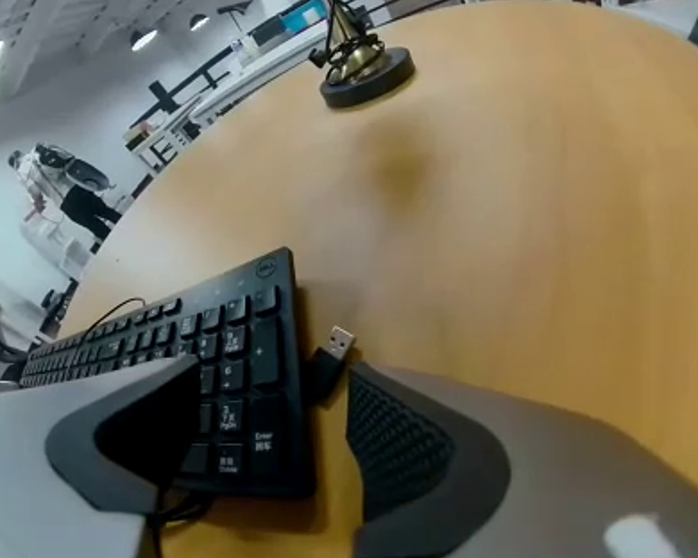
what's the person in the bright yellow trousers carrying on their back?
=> the person's trousers are actually dark, not bright yellow, and they seem to have a dark backpack on.
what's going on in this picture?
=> a gripper is reaching over a wooden table with a black keyboard, a usb plug beside it and a brass-coloured object on a round black base farther back, in a bright workspace.
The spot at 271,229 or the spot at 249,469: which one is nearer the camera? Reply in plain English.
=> The spot at 249,469.
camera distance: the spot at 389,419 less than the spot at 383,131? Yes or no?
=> Yes.
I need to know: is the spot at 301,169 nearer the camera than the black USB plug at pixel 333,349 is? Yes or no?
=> No.
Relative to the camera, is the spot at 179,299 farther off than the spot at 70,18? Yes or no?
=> No.
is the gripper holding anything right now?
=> no, the jaws are open and there's nothing gripped between them.
